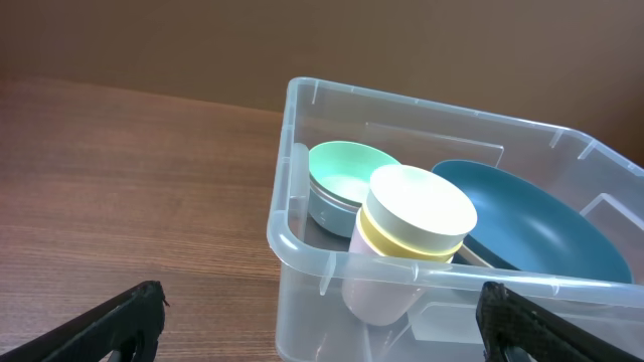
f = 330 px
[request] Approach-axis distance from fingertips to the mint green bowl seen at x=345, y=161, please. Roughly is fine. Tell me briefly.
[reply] 30 cm along the approach axis.
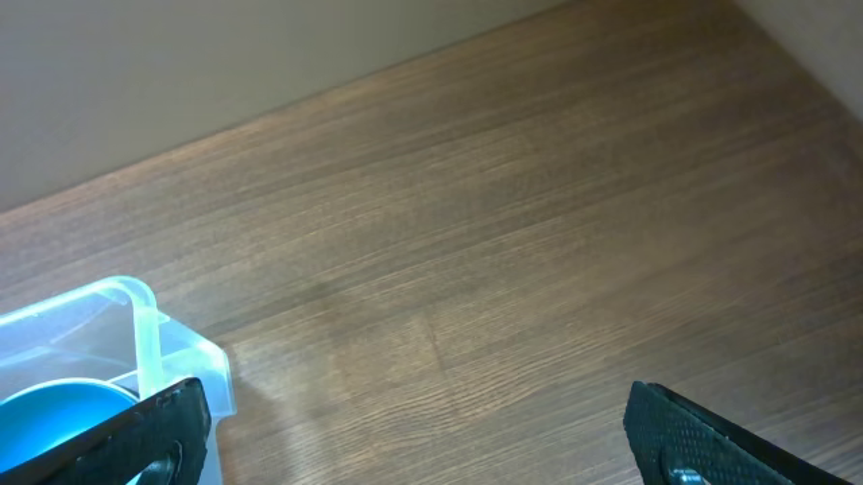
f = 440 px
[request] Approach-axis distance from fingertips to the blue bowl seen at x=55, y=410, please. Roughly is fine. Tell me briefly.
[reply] 17 cm along the approach axis.
